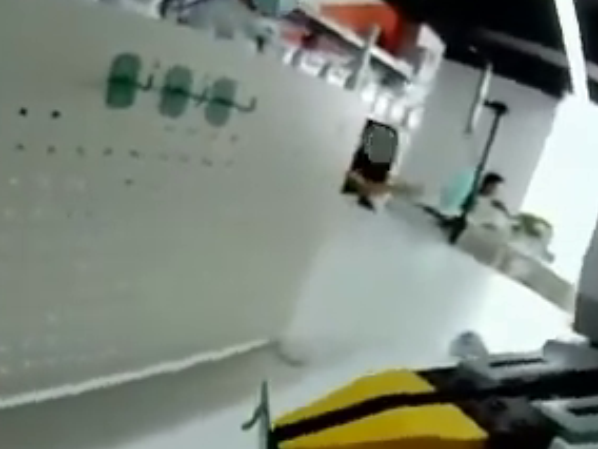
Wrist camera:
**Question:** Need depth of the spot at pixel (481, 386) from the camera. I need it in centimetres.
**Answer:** 12.2 cm

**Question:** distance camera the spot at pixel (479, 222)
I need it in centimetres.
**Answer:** 342.2 cm

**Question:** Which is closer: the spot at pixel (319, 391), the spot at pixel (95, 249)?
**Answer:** the spot at pixel (95, 249)

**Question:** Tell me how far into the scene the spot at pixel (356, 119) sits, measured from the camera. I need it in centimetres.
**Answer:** 57.1 cm

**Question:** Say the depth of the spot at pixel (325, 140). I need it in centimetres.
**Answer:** 54.1 cm

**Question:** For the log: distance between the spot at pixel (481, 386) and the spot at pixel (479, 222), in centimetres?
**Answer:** 358.6 cm

